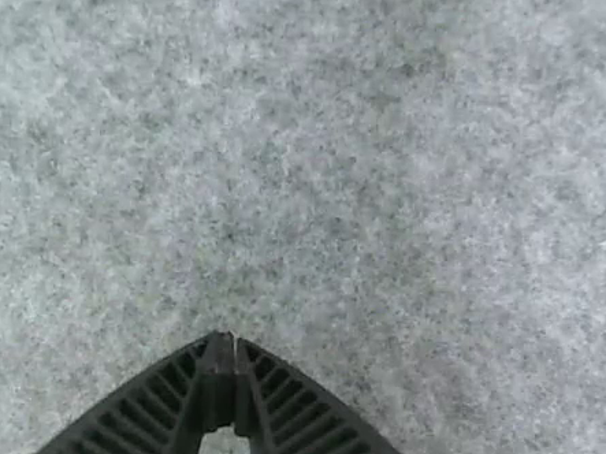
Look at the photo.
1. Say how far point column 490, row 384 is from point column 279, row 352. [centimetres]
4.7 cm
2. Quick one: depth of point column 108, row 345 in centimetres?
13.7 cm
3. How far does point column 279, row 352 lie from the point of view of this shot in centimetres?
13.8 cm
4. How far is point column 245, row 138 away from point column 108, row 345 in centimetres?
5.7 cm
5. Where along the depth axis is point column 223, row 252, counting from the camera in centimetres?
14.1 cm
6. Depth reading at point column 490, row 384 in centimetres?
13.8 cm
7. How far back from the lens is point column 96, row 239 in centimetres?
14.0 cm
8. What distance is point column 278, row 49 from the camera at in centimetres?
14.8 cm
